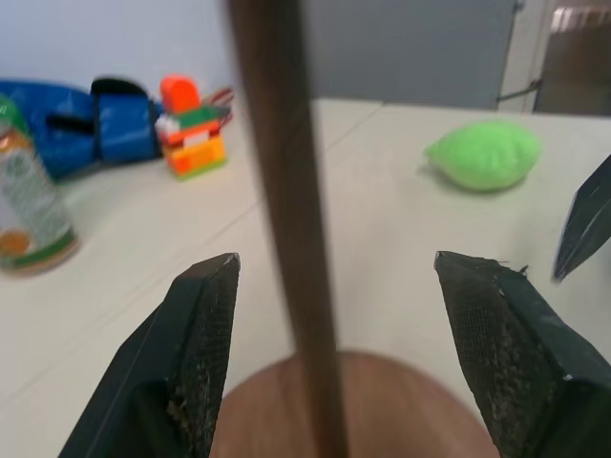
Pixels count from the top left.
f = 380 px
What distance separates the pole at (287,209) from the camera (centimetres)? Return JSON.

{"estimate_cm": 6.4}

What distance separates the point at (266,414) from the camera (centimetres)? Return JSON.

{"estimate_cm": 17.7}

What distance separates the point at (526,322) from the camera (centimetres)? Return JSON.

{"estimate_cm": 6.4}

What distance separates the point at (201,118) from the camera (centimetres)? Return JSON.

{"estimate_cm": 42.2}

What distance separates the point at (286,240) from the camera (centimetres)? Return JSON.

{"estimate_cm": 6.7}

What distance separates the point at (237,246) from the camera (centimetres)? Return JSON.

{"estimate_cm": 31.2}

